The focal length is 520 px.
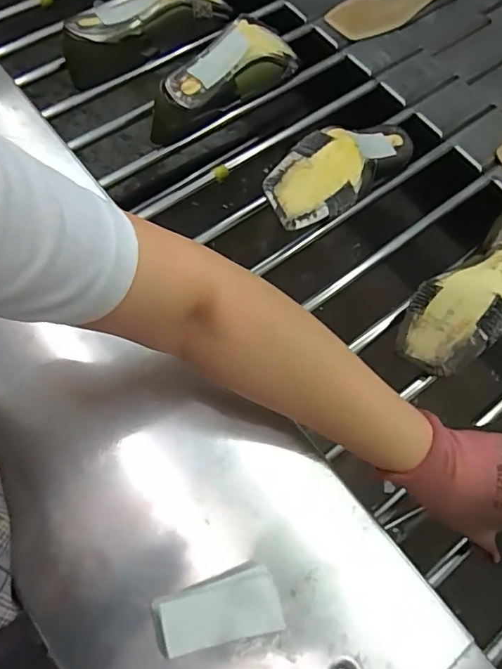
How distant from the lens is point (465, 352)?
1.666ft

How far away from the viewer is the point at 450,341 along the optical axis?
0.511 meters

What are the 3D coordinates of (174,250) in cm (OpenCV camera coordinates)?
(-5.0, -5.5, 33.3)

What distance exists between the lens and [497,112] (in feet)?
2.219

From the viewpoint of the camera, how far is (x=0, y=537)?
360mm

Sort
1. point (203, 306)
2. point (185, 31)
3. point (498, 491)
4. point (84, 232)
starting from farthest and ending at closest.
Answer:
point (185, 31) > point (498, 491) > point (203, 306) > point (84, 232)

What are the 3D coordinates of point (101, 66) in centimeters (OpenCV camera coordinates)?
(-18.4, -33.0, 61.2)

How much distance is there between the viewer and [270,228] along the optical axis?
2.777ft

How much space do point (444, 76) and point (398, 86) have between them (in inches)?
2.60

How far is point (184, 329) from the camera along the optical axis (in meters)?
0.352

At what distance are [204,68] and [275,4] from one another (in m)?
0.221

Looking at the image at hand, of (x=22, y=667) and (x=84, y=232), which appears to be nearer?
(x=84, y=232)

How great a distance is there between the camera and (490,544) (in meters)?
0.424

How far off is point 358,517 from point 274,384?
0.139 metres

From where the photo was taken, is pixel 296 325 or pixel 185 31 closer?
pixel 296 325

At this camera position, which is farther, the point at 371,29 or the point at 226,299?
the point at 371,29

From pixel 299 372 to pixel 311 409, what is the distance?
0.110ft

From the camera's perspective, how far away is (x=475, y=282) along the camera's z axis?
0.503 metres

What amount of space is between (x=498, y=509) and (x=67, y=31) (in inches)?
25.44

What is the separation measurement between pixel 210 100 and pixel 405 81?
0.873 feet

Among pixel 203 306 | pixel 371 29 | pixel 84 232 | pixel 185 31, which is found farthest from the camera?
pixel 371 29

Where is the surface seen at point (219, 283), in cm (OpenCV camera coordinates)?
(-2.2, -3.4, 34.3)

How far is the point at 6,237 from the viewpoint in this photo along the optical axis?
0.762 feet
